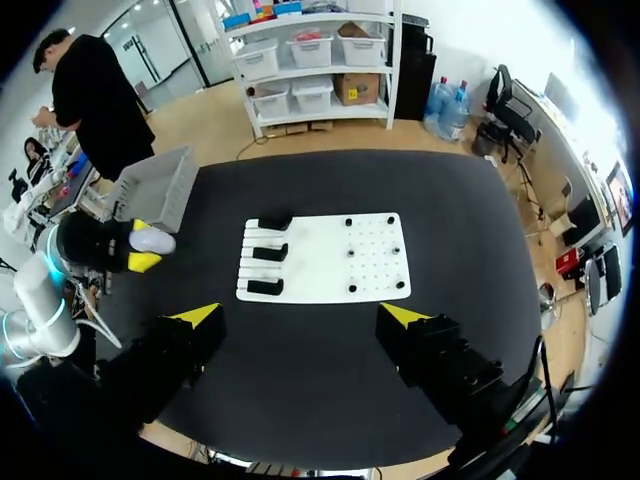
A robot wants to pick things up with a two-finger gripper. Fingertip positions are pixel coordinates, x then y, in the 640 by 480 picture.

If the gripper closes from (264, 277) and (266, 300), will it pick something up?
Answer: Yes

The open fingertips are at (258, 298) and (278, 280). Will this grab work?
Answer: No

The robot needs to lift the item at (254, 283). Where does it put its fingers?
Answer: [[267, 276], [268, 302]]

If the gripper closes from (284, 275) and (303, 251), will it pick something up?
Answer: No

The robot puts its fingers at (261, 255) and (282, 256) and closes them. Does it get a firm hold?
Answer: No

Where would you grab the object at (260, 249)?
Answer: [[272, 267], [274, 245]]

